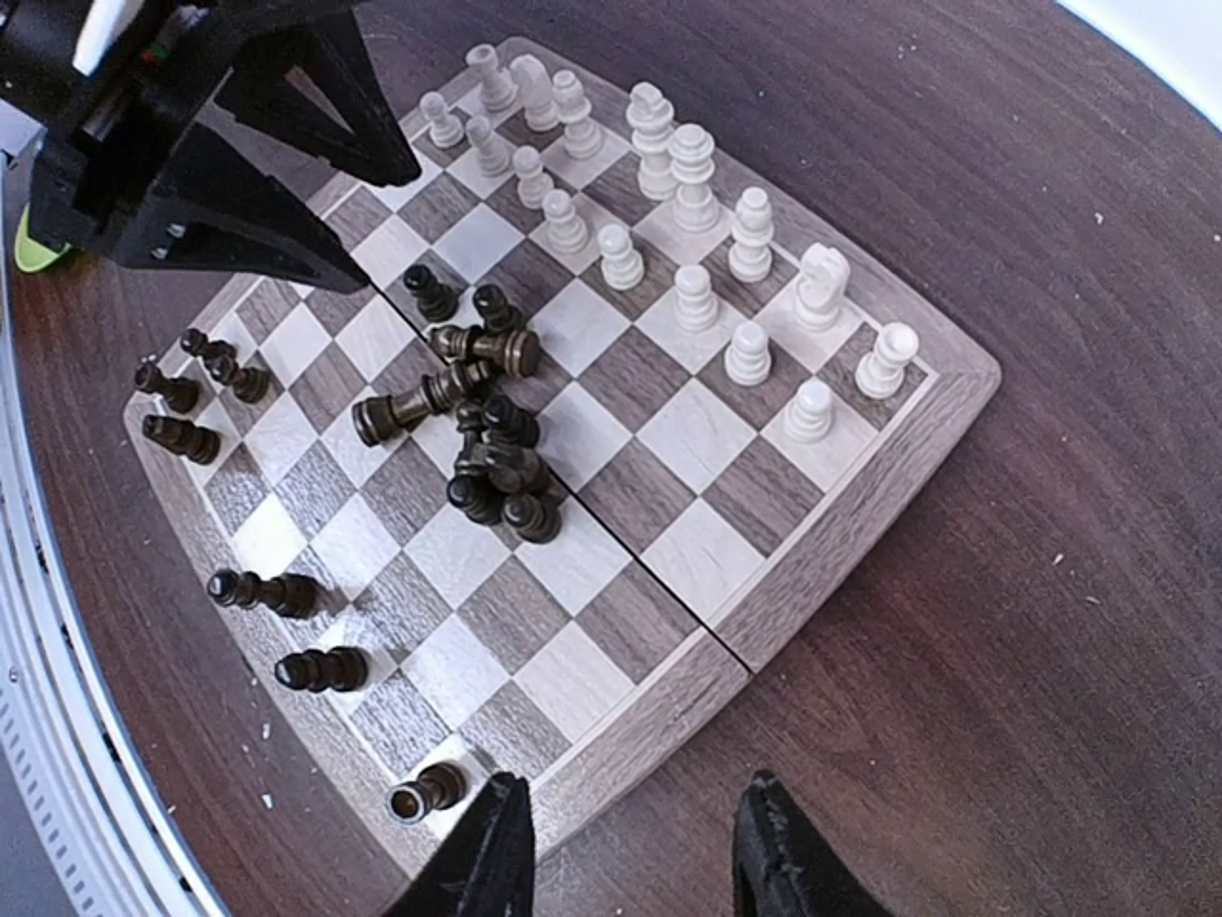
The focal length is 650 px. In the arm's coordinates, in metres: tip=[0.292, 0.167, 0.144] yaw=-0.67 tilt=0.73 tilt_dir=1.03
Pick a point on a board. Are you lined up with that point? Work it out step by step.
Board: pixel (566, 660)
Spot straight below the gripper: (672, 725)
Gap right in the image ≈ -0.034 m
Gap up in the image ≈ 0.022 m
Image right, in the arm's axes = (cos(yaw), sin(yaw)) = (cos(-0.67), sin(-0.67)) = (0.784, -0.621)
Image up, in the arm's axes = (-sin(yaw), cos(yaw)) = (0.621, 0.784)
Move = gap right * image right + gap up * image up = -0.034 * (0.784, -0.621) + 0.022 * (0.621, 0.784) = (-0.013, 0.038) m
Target = tip + move = (0.292, 0.167) + (-0.013, 0.038) = (0.279, 0.205) m
Length of the move = sqrt((-0.013)^2 + 0.038^2) = 0.040 m
Lined up (within 0.02 m)? 0.040 >= 0.02, so no
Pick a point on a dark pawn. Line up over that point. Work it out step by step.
Dark pawn: pixel (180, 392)
Spot straight below the gripper: (672, 725)
Gap right in the image ≈ -0.215 m
Gap up in the image ≈ 0.130 m
Image right, in the arm's axes = (cos(yaw), sin(yaw)) = (cos(-0.67), sin(-0.67)) = (0.784, -0.621)
Image up, in the arm's axes = (-sin(yaw), cos(yaw)) = (0.621, 0.784)
Move = gap right * image right + gap up * image up = -0.215 * (0.784, -0.621) + 0.130 * (0.621, 0.784) = (-0.088, 0.235) m
Target = tip + move = (0.292, 0.167) + (-0.088, 0.235) = (0.204, 0.402) m
Length of the move = sqrt((-0.088)^2 + 0.235^2) = 0.251 m
Lined up already (within 0.02 m)? 0.251 >= 0.02, so no
